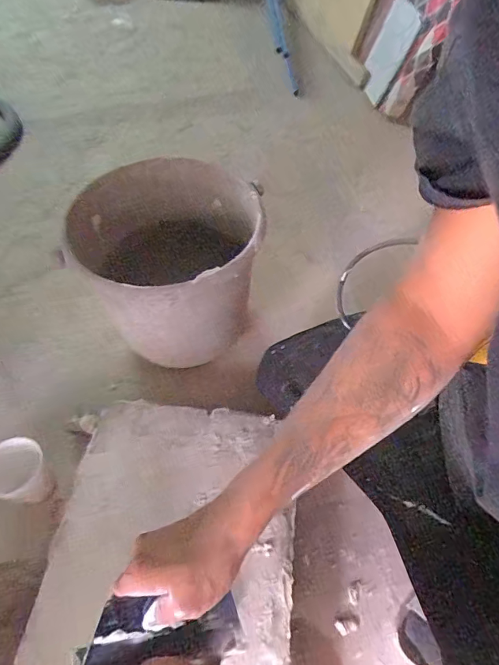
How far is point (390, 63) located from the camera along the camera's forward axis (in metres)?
1.319

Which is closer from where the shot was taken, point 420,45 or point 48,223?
point 48,223

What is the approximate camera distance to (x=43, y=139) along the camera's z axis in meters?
1.130

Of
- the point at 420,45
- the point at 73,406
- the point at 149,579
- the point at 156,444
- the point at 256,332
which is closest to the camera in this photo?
the point at 149,579

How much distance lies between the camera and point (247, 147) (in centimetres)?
123.2

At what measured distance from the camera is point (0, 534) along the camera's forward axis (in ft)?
1.967

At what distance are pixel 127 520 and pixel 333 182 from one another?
0.904 m

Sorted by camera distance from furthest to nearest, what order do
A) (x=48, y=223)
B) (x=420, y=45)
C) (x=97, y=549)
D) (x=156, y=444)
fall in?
(x=420, y=45)
(x=48, y=223)
(x=156, y=444)
(x=97, y=549)

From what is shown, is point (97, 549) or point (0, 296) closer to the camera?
point (97, 549)

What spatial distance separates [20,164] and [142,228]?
0.605m

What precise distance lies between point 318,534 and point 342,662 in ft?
0.468

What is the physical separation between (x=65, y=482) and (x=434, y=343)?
55.8 centimetres

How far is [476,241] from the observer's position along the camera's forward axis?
0.294 m

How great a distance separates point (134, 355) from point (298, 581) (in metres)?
0.437

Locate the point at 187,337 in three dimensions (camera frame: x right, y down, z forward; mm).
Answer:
(-94, 7, 648)

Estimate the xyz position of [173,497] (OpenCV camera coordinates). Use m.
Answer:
(-0.106, 0.230, 0.593)

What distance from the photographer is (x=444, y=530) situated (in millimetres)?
405

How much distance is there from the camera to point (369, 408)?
1.122ft

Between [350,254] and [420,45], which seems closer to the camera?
[350,254]

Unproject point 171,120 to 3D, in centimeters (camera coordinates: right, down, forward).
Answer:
(-21.2, -57.7, 116.3)

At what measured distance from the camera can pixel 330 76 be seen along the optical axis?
135.6 cm

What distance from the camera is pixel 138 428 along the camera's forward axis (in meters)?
0.641

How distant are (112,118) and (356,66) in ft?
2.558
